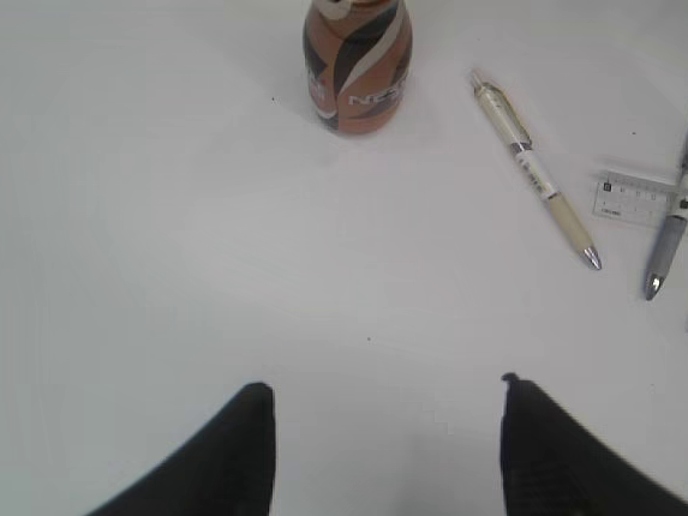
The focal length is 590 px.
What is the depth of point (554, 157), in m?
0.383
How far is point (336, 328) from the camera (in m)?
0.362
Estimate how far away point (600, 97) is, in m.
0.390
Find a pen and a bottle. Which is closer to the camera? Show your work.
Pen: pixel (490, 95), depth ≈ 37.5 cm
Bottle: pixel (357, 39), depth ≈ 26.8 cm
Depths: 26.8 < 37.5
Answer: bottle
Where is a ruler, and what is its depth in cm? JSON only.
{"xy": [626, 198], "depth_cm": 38.0}
